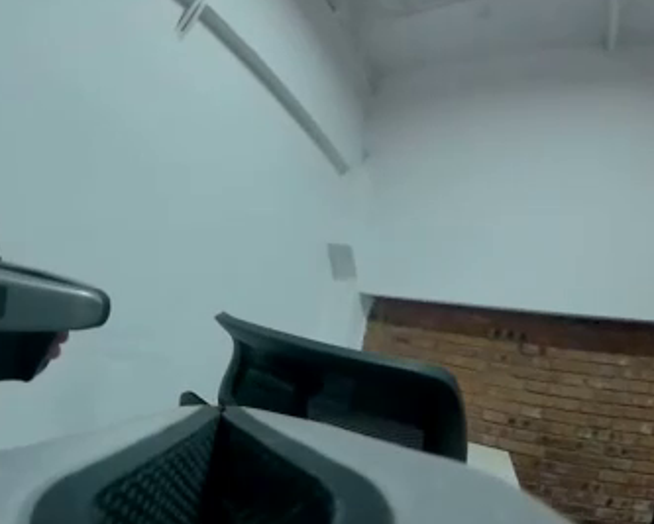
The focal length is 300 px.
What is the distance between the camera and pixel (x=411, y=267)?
1.86 meters.
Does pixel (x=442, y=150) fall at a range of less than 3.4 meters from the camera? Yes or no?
Yes.
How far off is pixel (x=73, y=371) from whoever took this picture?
0.61 meters.
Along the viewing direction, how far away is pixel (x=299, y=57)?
1.46 meters.
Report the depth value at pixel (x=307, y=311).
1.72 meters.
